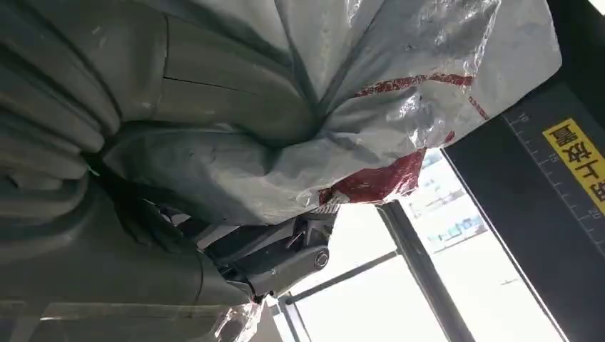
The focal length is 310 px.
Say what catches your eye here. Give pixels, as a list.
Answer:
- parcel (399, 85)

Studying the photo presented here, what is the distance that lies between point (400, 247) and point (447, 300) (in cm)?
55.1

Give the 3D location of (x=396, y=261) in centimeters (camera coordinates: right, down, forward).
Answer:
(83.5, 79.4, 278.1)

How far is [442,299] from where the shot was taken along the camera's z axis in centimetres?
254.8

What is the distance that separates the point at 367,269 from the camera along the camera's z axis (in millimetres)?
2895

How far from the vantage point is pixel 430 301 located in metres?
2.580

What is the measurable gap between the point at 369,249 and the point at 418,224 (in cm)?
50.5

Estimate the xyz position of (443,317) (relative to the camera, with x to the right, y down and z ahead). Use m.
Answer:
(1.150, 1.190, 2.525)

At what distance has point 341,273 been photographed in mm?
3015

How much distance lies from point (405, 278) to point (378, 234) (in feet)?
1.462

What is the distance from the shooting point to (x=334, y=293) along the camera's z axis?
3.035 m

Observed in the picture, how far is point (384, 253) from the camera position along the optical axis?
9.290 ft

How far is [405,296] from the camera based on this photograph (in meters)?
2.717

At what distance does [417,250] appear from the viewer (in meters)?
2.697
